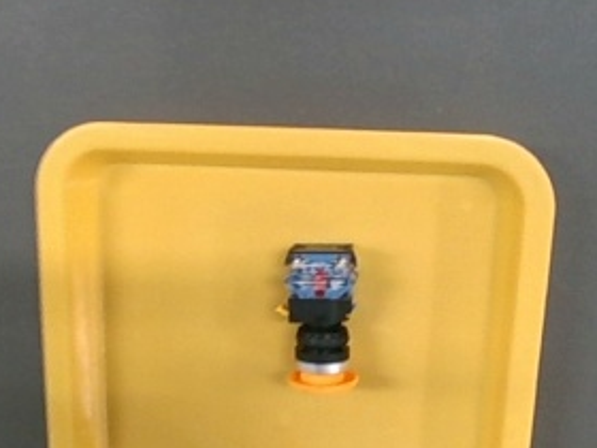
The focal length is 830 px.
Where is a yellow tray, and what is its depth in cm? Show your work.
Location: (169, 220)
Endpoints: (47, 409), (529, 427)
Apparent span = sqrt((529 - 47)^2 + (427 - 409)^2) = 482 px
Physical span ≈ 26.4 cm
Distance = focal length * physical span / apparent span = 830 * 26.4 / 482 = 45.5 cm
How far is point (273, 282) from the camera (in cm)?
45.9
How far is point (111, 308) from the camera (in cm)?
47.7
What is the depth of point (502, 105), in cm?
41.9
